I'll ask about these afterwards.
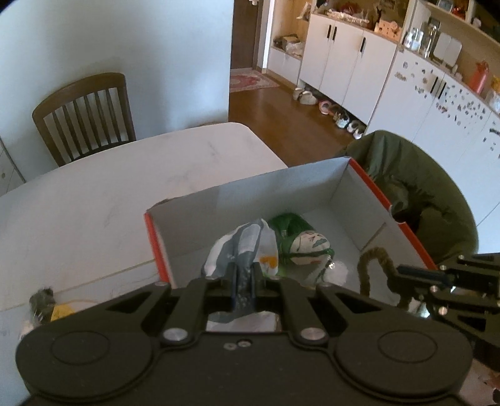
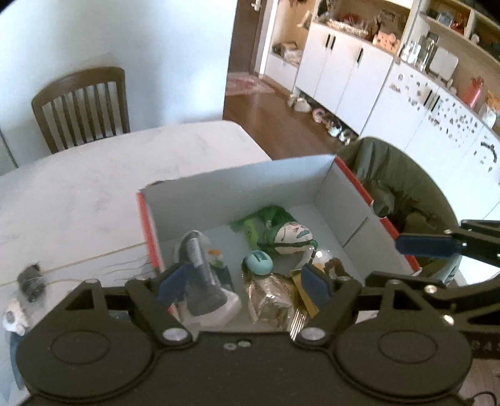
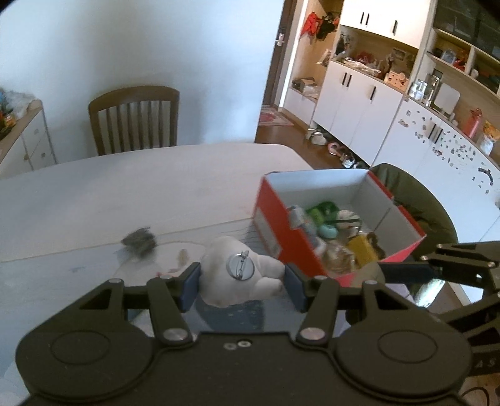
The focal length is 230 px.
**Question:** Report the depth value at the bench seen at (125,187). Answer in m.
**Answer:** 0.471 m

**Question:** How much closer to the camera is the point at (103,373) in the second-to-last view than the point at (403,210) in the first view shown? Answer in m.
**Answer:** 0.502 m

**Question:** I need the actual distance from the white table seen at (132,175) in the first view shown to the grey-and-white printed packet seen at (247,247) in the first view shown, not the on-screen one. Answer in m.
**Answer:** 0.346 m

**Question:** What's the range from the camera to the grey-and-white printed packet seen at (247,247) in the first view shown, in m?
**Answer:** 0.146 m

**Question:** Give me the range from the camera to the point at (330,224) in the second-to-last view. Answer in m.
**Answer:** 0.378 m

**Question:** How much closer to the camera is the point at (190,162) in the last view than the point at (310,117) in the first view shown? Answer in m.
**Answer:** 1.471 m

